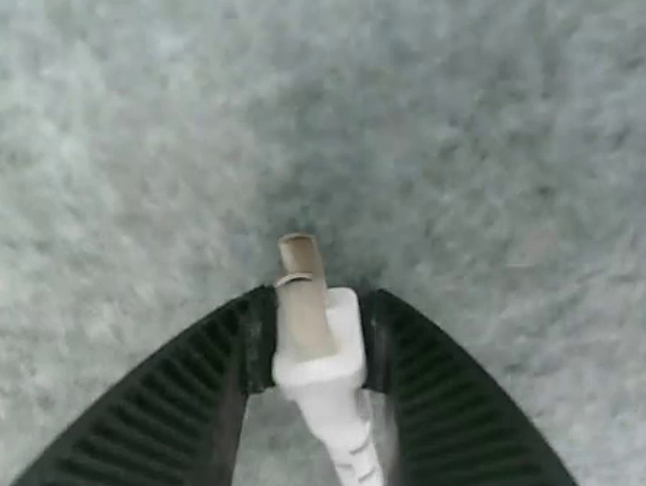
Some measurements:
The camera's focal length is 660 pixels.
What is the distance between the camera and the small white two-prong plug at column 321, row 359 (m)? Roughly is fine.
About 0.11 metres from the camera.

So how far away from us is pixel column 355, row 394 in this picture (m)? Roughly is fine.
0.12 metres from the camera.

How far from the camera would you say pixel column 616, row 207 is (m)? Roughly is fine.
Pixel column 616, row 207 sits about 0.11 metres away.

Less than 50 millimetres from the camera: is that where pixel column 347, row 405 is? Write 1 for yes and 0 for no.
0

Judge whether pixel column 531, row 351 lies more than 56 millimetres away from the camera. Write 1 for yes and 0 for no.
1

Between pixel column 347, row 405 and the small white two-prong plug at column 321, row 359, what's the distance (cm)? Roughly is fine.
1 centimetre or so.

